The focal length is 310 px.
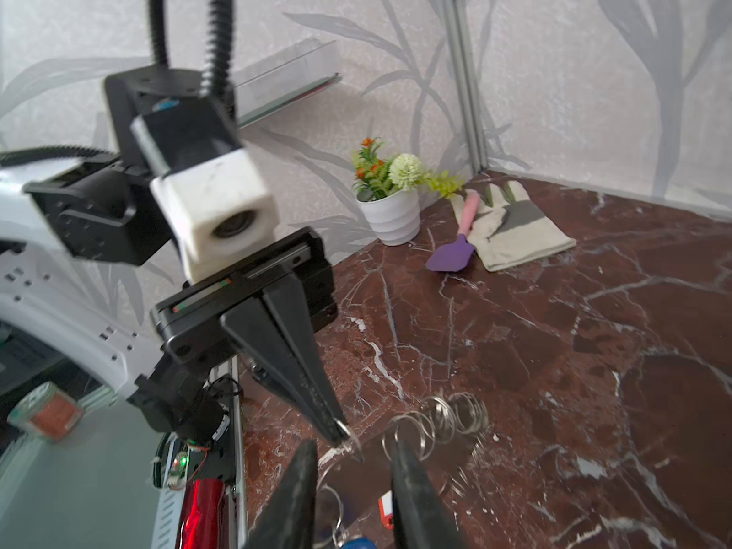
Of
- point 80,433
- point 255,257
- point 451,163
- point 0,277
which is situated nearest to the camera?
point 255,257

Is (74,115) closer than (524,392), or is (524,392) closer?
(524,392)

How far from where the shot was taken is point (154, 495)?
42.7cm

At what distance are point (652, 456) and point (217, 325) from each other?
1.204 ft

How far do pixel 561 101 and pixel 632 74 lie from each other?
11.9 cm

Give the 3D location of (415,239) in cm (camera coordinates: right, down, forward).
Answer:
(10.4, -7.1, 67.9)

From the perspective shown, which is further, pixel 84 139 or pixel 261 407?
pixel 84 139

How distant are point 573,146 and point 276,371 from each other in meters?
0.696

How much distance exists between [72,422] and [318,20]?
3.044 ft

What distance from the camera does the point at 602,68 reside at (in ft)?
1.678

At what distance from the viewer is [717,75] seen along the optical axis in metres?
0.412

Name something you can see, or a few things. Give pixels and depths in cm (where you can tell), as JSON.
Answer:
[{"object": "tabletop", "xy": [586, 356], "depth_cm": 36.3}, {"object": "keyring", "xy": [446, 417]}]

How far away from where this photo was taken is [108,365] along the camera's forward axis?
349 millimetres

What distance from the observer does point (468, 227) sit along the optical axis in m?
0.611

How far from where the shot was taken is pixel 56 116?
500mm

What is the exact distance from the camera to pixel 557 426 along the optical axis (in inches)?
12.63

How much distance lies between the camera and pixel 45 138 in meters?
0.504

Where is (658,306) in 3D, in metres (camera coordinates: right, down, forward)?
(0.337, 0.034, 0.377)
